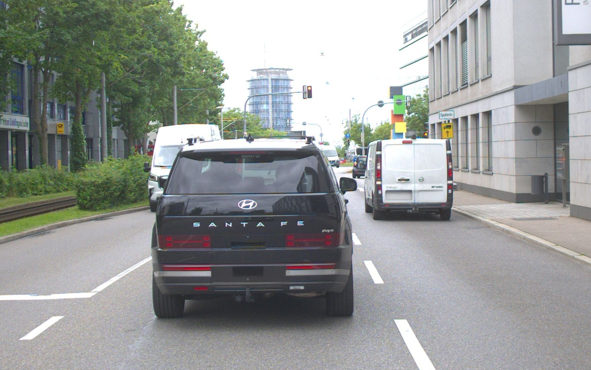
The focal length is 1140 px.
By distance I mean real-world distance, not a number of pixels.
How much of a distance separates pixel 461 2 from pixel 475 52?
5254 mm

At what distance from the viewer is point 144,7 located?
2254 inches

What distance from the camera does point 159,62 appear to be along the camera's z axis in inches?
2466

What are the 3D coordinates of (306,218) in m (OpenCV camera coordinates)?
(0.09, 0.28, 9.64)

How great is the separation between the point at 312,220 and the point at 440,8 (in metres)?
46.2

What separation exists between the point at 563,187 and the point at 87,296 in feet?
71.1

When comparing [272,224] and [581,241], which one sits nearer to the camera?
[272,224]

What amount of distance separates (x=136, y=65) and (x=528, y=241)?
159 ft

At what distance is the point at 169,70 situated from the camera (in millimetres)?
72187

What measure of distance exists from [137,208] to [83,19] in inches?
624

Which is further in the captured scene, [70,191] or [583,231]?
[70,191]

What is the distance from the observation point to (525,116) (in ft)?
106

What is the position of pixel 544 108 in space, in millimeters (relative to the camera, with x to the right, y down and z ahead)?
(7059, -2138, 32427)

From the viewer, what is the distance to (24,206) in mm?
38954

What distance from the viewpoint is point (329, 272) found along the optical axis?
970 cm

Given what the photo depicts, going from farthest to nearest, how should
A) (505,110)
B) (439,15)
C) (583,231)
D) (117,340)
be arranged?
(439,15) → (505,110) → (583,231) → (117,340)

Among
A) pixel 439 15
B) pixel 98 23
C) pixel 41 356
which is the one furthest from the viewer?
pixel 439 15

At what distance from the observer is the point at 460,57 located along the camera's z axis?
4659 centimetres

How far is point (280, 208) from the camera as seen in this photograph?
956 cm

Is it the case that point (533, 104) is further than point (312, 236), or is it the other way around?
point (533, 104)

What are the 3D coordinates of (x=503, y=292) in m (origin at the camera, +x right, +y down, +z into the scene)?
(2.35, 1.21, 12.93)

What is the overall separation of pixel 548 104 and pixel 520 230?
8.44m

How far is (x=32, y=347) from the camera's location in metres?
9.63
